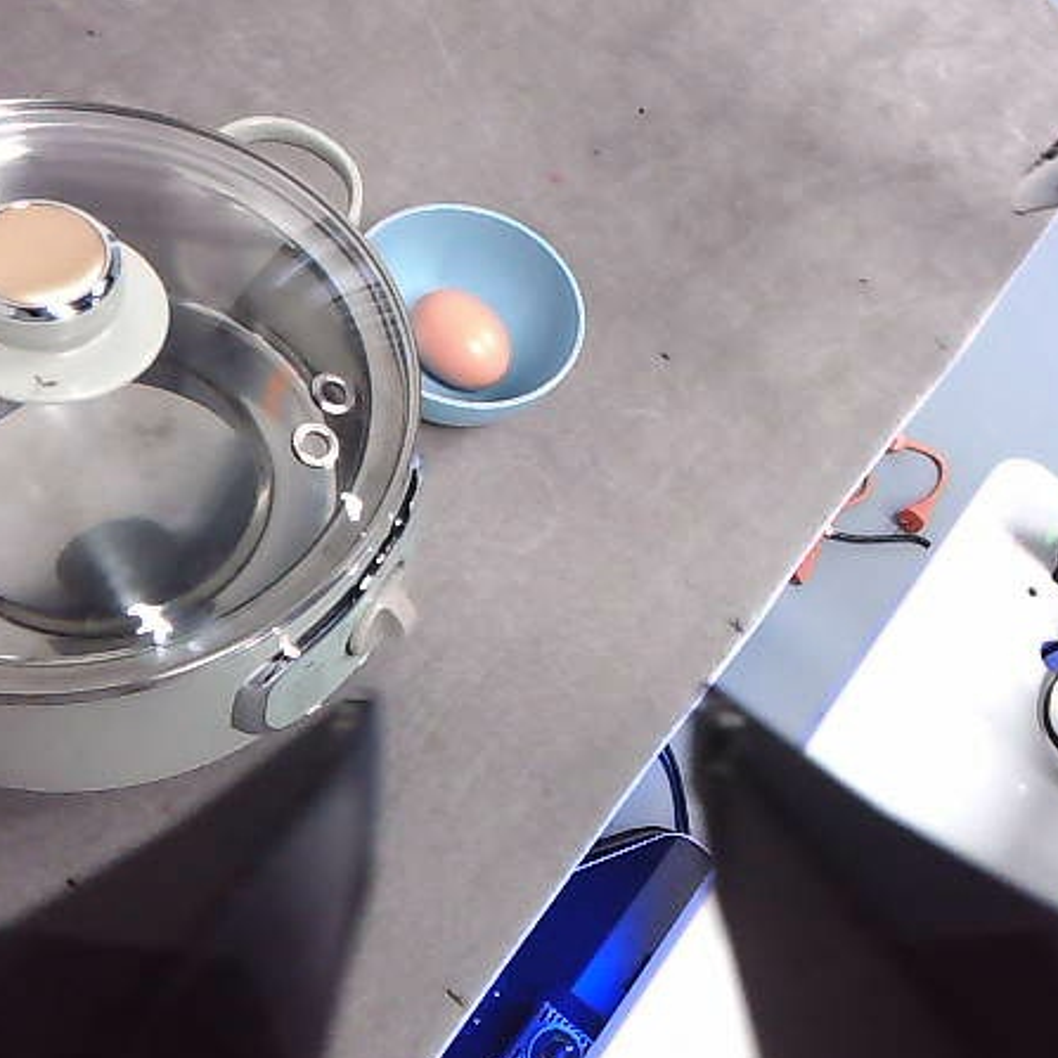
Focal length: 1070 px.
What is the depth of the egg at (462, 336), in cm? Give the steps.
Real size: about 5.1 cm
Edges: (451, 291), (476, 389)
Apparent size = sqrt((476 - 451)^2 + (389 - 291)^2) = 101 px
Distance = focal length * real size / apparent size = 1070 * 5.1 / 101 = 54.0 cm
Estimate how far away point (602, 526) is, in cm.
54.6
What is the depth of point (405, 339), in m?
0.409
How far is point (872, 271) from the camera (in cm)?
66.2
